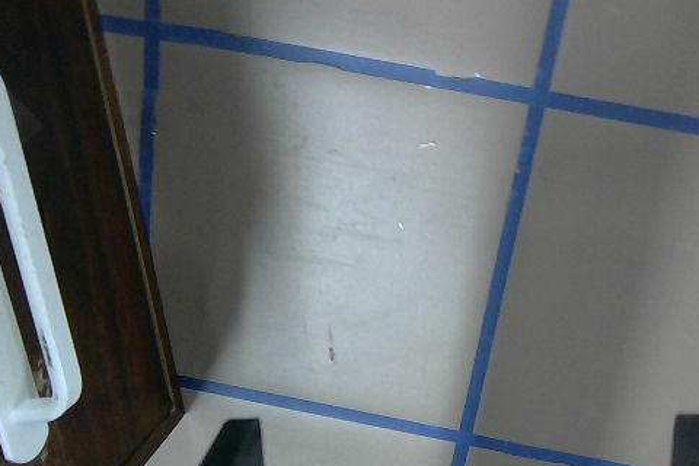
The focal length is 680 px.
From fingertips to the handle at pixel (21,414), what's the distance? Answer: It's 24.6 cm.
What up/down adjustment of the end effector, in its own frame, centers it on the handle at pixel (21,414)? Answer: Shift 6.0 cm down.
